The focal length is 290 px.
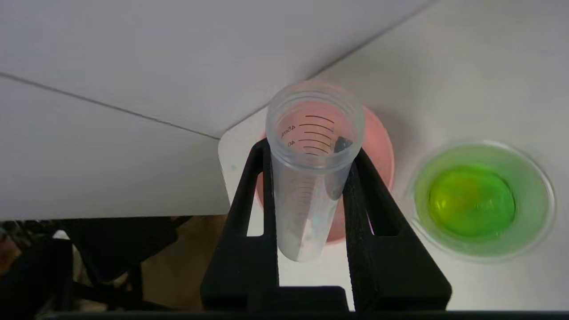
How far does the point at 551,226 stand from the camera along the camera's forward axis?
0.819ft

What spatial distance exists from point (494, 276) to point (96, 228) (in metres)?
0.902

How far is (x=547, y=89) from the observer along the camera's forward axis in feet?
0.873

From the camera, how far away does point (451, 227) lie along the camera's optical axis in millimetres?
285

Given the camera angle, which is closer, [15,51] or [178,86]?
[15,51]

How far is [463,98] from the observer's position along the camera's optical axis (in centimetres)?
29.9

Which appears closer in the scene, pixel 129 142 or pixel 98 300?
pixel 129 142

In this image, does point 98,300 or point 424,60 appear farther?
point 98,300

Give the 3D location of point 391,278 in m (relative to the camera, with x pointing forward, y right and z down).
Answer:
(0.067, 0.026, 0.028)

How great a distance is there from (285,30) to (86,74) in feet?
0.640

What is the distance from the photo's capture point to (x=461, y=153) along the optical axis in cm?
29.0

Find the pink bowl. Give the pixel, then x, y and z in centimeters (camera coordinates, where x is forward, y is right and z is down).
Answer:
(378, 147), at (27.9, 9.4, -1.0)

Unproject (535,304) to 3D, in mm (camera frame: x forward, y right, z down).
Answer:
(246, 220, 127)

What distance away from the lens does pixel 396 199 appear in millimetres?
320

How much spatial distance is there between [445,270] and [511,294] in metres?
0.053

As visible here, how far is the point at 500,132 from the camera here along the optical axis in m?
0.280

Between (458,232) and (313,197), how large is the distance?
0.242 m

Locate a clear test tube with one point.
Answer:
[310, 186]

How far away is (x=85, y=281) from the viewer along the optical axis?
2.641ft
